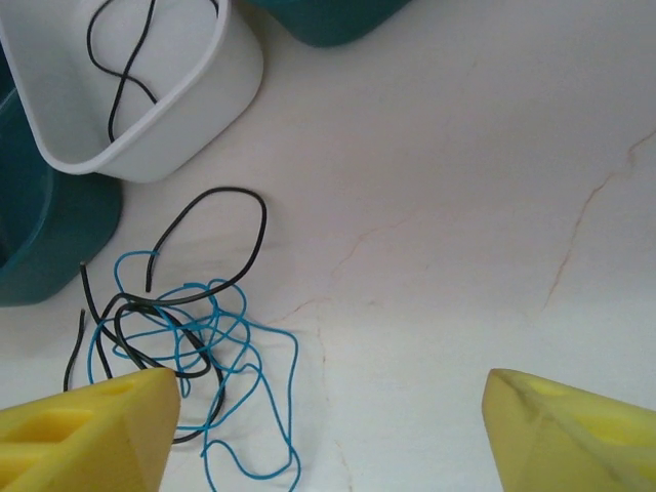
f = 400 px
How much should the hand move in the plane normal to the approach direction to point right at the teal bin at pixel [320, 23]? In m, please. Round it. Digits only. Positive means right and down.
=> -0.01, -0.08
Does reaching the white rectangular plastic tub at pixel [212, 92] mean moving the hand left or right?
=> left
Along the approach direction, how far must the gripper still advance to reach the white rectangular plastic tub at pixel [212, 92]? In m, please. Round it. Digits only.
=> 0.19
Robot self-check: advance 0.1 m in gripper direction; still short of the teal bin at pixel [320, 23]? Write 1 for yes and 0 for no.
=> 1
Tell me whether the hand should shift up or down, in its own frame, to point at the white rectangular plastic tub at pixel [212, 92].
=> up
